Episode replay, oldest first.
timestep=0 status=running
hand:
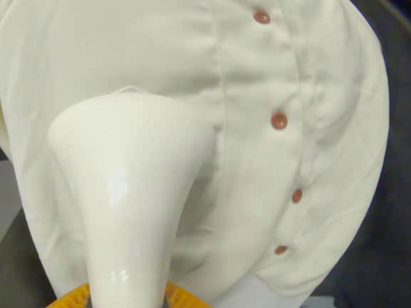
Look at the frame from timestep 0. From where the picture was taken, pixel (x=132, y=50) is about 14.6 centimeters away.
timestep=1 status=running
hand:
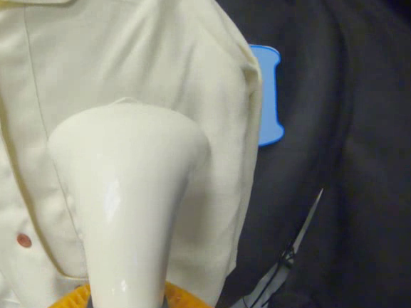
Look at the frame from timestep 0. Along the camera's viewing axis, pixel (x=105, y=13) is 13.5 centimeters out.
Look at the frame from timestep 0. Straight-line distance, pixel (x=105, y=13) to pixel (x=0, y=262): 26.0 centimeters.
